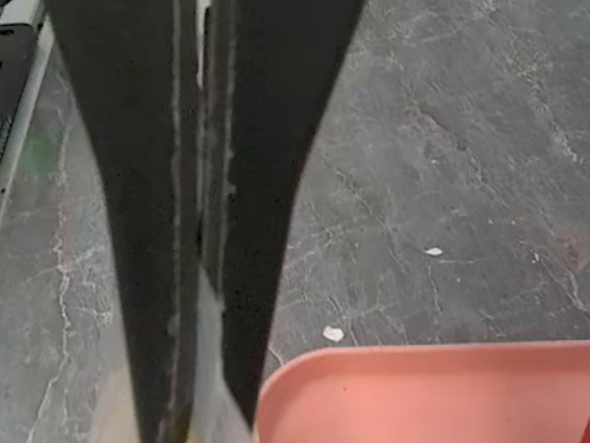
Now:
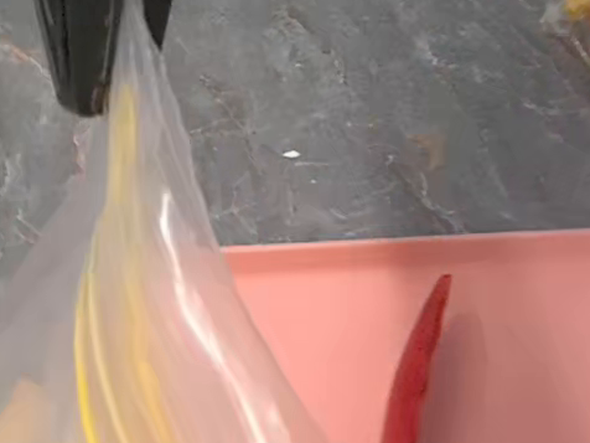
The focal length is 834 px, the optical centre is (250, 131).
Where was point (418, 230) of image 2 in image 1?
[572, 332]
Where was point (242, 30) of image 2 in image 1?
[375, 126]
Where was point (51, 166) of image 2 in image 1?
hidden
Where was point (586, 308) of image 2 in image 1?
out of view
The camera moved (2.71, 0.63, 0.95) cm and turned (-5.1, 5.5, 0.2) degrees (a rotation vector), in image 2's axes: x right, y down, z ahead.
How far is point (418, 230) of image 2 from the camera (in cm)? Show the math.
Same point in image 1: (572, 332)
Lens distortion: small, but non-square pixels can throw off triangulation
Estimated depth ≈ 33.5 cm
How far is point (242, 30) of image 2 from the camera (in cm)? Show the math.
Same point in image 1: (375, 126)
Lens distortion: small, but non-square pixels can throw off triangulation
Estimated depth ≈ 41.9 cm
